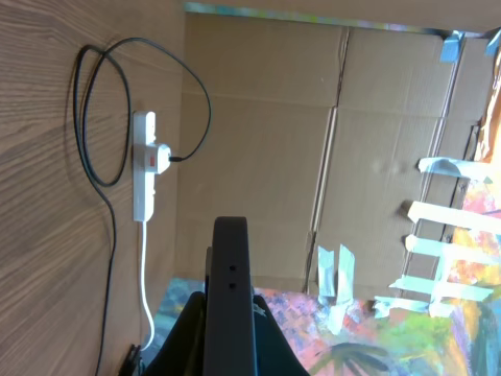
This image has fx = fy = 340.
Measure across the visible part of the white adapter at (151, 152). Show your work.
True size ≈ 20.2 cm
Endpoints: (151, 112), (151, 215)
Apparent size = 215 − 112 = 103 px
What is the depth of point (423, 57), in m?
0.893
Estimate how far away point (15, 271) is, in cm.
31.3
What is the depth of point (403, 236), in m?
1.034
